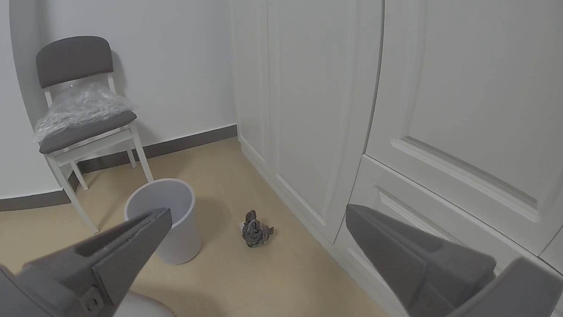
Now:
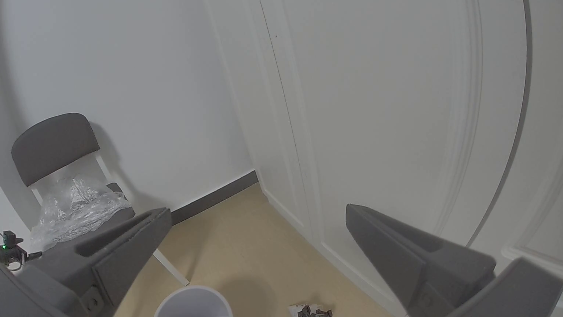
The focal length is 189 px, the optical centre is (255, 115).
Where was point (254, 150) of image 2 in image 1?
[240, 97]
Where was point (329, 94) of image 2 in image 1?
[293, 40]
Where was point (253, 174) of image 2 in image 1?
[235, 127]
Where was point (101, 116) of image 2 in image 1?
[122, 46]
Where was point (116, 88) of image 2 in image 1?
[140, 26]
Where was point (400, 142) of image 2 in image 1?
[324, 65]
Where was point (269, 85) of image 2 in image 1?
[260, 38]
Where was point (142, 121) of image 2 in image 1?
[154, 57]
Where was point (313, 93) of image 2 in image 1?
[285, 41]
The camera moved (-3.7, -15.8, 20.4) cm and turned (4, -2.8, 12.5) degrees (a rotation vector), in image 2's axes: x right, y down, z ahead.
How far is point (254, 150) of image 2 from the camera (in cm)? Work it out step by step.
In image 1: (240, 97)
Lens distortion: small
Corrected for the turn = (240, 97) rotated by (-4, 2.8, -12.5) degrees = (247, 113)
Shift in y = 113 - 150 = -37 px
Pixels from centre = 113 - 115 = -2 px
Depth = (focal length * move down - pixels from centre * move ahead) / shift = (189 * (-15.8) - (-2) * 20.4) / (-37) = (-2986.2 - (-40.8)) / (-37) = -2945.4 / (-37) = 79.6 cm
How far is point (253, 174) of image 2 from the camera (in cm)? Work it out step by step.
In image 1: (235, 127)
Lens distortion: small
Corrected for the turn = (235, 127) rotated by (-4, 2.8, -12.5) degrees = (249, 143)
Shift in y = 143 - 174 = -31 px
Pixels from centre = 143 - 115 = 28 px
Depth = (focal length * move down - pixels from centre * move ahead) / shift = (189 * (-15.8) - 28 * 20.4) / (-31) = (-2986.2 - 571.2) / (-31) = -3557.4 / (-31) = 114.8 cm
